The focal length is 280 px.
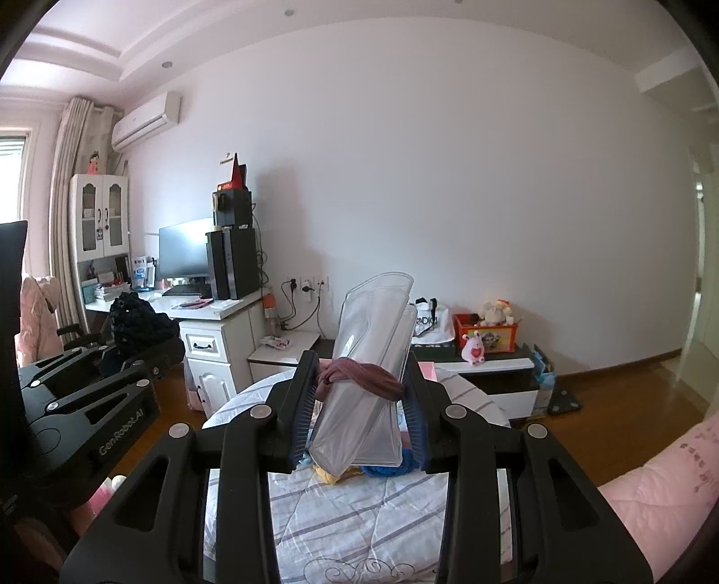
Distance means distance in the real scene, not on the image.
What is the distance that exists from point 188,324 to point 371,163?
134.5 cm

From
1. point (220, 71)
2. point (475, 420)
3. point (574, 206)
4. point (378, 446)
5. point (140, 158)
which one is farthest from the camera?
point (140, 158)

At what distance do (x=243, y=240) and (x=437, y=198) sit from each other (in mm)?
1137

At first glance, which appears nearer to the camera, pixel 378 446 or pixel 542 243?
pixel 378 446

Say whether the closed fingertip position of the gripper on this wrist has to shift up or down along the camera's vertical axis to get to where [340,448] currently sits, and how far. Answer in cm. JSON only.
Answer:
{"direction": "down", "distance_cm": 2.5}

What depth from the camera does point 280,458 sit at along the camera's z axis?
6.4 centimetres

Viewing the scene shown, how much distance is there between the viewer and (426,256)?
1546 mm

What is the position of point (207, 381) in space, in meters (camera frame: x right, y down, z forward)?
(-0.814, 0.498, 1.307)

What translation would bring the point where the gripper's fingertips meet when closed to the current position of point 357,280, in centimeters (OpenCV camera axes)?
(0.3, -9.2, 151.2)

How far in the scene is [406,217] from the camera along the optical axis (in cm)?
152.0

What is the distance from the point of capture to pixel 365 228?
157.2 cm

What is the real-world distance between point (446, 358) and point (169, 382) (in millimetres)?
2212

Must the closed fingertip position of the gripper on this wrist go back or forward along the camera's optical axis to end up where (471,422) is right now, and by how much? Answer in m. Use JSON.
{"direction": "back", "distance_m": 0.058}

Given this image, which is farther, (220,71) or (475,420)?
(220,71)

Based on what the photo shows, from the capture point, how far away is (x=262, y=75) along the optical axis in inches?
57.68

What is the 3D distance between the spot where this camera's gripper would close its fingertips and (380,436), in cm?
3.7

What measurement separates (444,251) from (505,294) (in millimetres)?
468

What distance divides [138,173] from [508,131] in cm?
299.5

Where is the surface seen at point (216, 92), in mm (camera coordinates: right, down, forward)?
(-1086, -1543, 1544)

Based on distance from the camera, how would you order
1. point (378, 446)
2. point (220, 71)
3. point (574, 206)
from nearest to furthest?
1. point (378, 446)
2. point (574, 206)
3. point (220, 71)

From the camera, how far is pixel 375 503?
0.29 m

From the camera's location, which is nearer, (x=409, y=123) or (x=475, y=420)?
(x=475, y=420)

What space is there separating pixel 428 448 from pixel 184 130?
2.52 m

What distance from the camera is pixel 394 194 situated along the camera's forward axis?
1505 millimetres

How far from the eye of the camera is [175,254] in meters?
1.70

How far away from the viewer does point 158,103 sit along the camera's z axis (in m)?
1.47

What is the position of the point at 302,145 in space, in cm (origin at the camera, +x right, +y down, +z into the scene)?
(-33.5, -89.7, 153.1)
